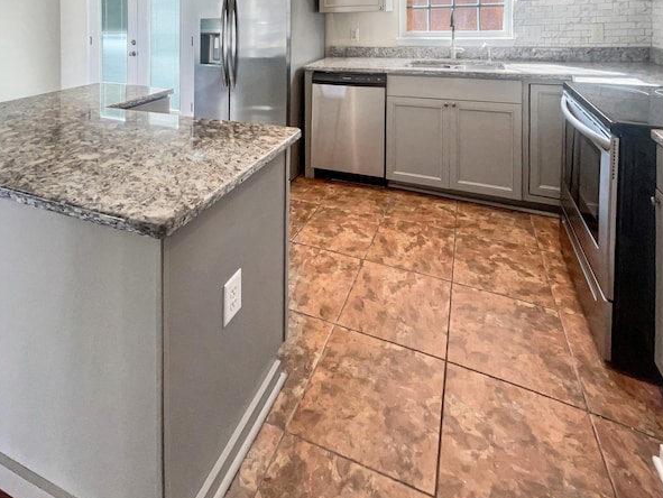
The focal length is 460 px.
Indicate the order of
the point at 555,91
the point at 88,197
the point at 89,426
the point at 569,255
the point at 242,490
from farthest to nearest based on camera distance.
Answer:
the point at 555,91
the point at 569,255
the point at 242,490
the point at 89,426
the point at 88,197

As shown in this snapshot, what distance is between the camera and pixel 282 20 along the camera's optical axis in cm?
336

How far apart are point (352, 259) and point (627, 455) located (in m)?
1.53

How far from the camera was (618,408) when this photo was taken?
1.47 metres

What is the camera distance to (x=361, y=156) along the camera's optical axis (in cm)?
367

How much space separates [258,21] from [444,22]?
1618mm

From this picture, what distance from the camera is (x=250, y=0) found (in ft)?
11.0

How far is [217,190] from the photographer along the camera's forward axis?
36.0 inches

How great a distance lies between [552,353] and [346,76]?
2.61 m

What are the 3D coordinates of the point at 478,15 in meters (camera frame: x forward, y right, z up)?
(3.76, 1.22, 1.94)

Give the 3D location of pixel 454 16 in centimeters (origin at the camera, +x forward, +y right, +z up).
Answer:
(385, 105, 197)

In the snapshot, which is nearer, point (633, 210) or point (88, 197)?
point (88, 197)

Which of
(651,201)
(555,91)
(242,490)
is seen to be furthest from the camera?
(555,91)

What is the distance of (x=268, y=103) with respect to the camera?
3583 millimetres

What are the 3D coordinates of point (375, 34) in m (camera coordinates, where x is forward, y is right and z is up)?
(4.09, 0.39, 1.94)

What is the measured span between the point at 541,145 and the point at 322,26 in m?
2.33

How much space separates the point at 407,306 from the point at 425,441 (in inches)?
31.5

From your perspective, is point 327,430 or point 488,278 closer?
point 327,430

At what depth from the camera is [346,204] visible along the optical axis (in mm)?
3361

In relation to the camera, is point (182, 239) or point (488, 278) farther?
point (488, 278)

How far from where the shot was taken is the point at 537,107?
9.67 ft

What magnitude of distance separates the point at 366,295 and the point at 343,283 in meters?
0.16

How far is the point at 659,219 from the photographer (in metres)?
1.44
